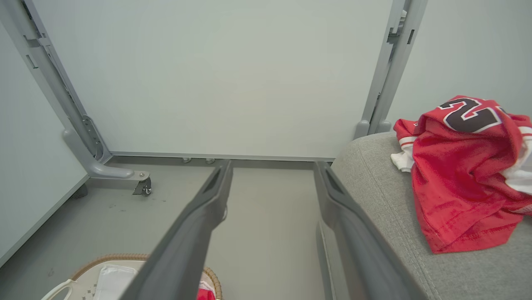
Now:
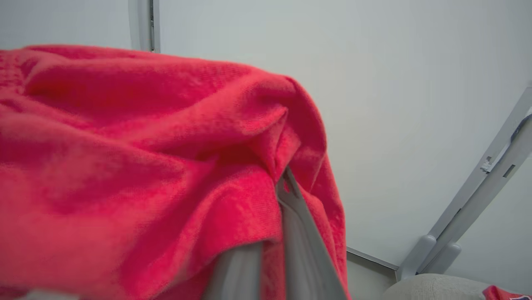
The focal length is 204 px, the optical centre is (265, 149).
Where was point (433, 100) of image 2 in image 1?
out of view
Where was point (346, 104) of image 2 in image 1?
[255, 14]
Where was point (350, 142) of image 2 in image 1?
[271, 55]
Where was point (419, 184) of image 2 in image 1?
[341, 76]
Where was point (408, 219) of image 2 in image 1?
[342, 112]
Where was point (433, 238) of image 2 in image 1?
[366, 122]
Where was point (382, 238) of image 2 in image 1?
[327, 138]
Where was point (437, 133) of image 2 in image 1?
[342, 19]
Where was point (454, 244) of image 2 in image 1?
[384, 121]
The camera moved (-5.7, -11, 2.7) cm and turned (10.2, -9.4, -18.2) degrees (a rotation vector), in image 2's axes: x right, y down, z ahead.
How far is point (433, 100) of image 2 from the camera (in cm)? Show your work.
Match in image 1: out of view, so can't triangulate
Estimated depth ≈ 45.8 cm
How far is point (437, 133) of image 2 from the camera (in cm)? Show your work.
Match in image 1: (342, 19)
Lens distortion: small
With the camera's turn undone = (342, 19) rotated by (-10.2, 9.4, 18.2) degrees = (407, 90)
Shift in y = 90 - 133 = -43 px
Pixels from centre = 90 - 149 = -59 px
Depth = (focal length * move down - pixels from centre * move ahead) / shift = (204 * (-11) - (-59) * 2.7) / (-43) = (-2244 - (-159.3)) / (-43) = -2084.7 / (-43) = 48.5 cm
